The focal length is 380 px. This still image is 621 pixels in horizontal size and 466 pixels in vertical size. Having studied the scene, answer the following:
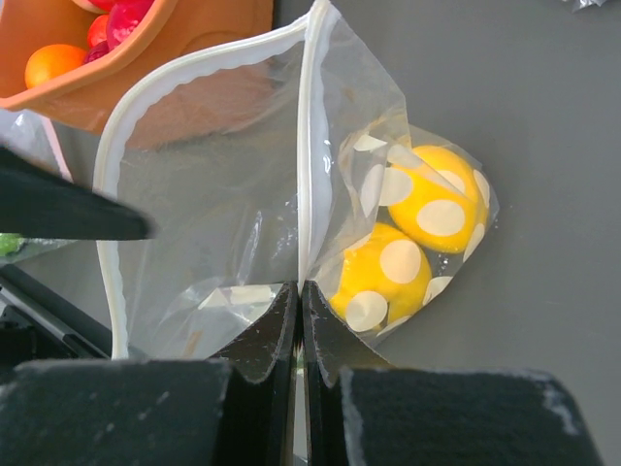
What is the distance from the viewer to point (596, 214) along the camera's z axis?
0.27 metres

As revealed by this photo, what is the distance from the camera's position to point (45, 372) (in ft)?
0.11

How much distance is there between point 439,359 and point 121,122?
0.886 ft

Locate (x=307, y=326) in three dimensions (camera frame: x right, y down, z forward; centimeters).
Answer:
(-0.1, 2.3, 9.8)

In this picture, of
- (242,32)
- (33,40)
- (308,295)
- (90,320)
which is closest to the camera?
(308,295)

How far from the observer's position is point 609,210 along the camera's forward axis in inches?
10.35

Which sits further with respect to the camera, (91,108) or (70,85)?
(91,108)

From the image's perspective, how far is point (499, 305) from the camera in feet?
0.93

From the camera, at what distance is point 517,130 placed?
0.30m

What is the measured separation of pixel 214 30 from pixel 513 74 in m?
0.26

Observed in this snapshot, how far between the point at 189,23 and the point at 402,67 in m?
0.19

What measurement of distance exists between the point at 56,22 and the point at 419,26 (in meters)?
0.42

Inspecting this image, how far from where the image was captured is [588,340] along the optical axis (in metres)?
0.25

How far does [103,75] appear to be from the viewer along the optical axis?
29.9 cm

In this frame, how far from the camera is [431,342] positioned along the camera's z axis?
29.9 cm

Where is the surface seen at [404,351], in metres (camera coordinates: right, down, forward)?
(0.076, 0.094, 0.307)

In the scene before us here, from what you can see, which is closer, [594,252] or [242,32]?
[594,252]

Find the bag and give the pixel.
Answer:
(223, 194)
